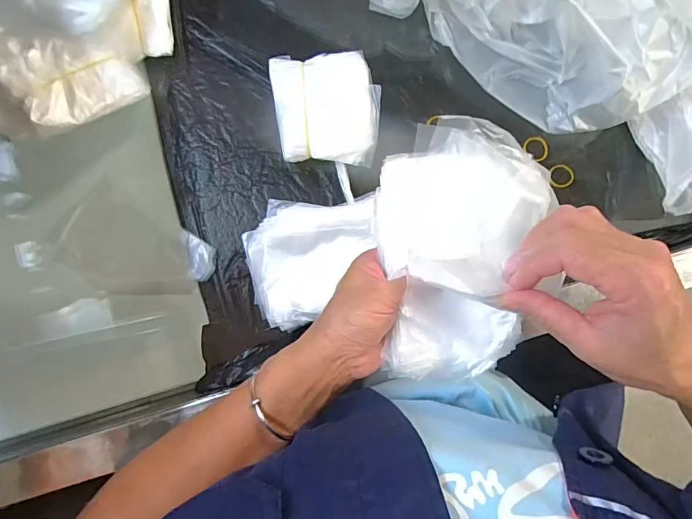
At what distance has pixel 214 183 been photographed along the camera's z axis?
1.392 feet

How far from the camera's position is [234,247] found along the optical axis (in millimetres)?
423

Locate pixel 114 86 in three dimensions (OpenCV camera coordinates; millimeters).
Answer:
(-201, -151, 383)

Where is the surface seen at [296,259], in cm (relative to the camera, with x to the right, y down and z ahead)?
(-4.4, 0.0, 38.5)

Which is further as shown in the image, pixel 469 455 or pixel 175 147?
pixel 175 147

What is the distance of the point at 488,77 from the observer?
0.42 m

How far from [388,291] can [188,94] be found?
297 mm

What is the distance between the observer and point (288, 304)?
1.243ft

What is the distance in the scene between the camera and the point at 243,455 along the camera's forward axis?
0.28m

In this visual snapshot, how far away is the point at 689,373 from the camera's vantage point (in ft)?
0.64

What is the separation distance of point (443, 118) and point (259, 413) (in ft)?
0.77

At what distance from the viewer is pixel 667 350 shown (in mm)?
189

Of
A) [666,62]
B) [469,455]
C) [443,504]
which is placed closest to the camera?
[443,504]

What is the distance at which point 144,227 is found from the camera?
42.1 cm

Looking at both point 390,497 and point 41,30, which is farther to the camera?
point 41,30

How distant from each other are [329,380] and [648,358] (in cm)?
18.9

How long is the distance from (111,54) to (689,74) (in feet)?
1.67

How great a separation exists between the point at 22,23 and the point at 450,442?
453mm

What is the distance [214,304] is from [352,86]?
25.1cm

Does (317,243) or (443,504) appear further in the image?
(317,243)

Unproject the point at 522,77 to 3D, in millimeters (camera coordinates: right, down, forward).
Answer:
(184, -189, 420)

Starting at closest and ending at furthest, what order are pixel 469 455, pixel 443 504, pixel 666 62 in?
pixel 443 504, pixel 469 455, pixel 666 62

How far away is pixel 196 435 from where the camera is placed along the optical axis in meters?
0.28
